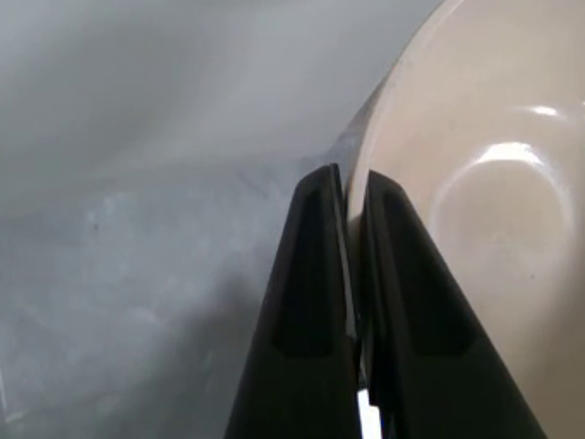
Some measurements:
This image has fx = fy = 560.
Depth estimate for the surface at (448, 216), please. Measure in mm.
165 mm

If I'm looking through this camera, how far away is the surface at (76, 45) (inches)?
11.0 in

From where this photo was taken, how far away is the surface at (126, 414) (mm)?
666 mm

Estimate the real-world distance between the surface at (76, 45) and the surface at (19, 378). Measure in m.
0.500 m

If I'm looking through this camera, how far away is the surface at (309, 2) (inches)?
11.8 in

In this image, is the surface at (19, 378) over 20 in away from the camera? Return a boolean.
true

